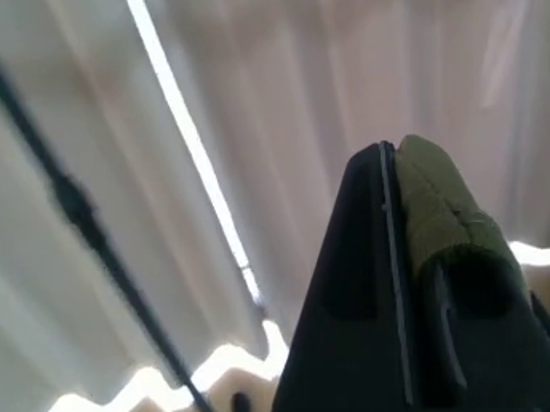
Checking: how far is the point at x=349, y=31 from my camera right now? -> 828 millimetres.
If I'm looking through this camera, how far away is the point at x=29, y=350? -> Roughly 1187 millimetres from the viewpoint.
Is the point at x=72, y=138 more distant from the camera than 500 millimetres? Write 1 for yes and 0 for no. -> 1
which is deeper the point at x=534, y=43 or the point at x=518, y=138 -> My answer is the point at x=518, y=138.
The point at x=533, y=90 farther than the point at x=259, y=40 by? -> 139 millimetres more distance.
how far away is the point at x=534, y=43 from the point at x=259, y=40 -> It's about 505 millimetres.
